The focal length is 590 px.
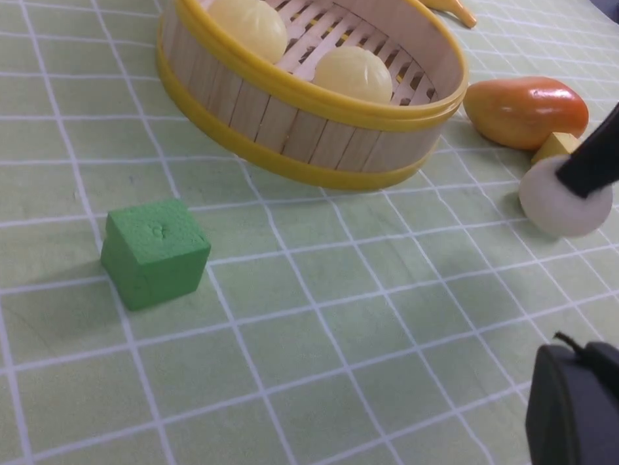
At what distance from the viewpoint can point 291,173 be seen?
398 millimetres

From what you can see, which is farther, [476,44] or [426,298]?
[476,44]

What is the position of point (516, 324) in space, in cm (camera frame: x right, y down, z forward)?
(13.8, 6.1, 38.7)

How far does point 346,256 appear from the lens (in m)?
0.376

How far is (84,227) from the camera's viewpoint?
0.317m

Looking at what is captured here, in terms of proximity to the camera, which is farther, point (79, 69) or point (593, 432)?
point (79, 69)

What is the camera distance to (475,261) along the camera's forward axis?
0.422 m

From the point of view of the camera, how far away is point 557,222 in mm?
373

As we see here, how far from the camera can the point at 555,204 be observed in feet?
1.203

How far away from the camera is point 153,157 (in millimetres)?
375

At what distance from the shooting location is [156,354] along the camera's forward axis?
0.279 m

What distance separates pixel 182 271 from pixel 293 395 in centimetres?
8.1

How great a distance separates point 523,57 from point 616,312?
0.441 m

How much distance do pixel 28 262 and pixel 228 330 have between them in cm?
9.9

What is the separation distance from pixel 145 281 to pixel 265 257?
8.7cm

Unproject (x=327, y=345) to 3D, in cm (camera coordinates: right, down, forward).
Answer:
(1.0, 6.1, 31.7)

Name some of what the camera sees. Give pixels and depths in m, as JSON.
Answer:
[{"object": "mango", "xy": [526, 111], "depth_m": 0.498}]

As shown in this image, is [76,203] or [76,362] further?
[76,203]
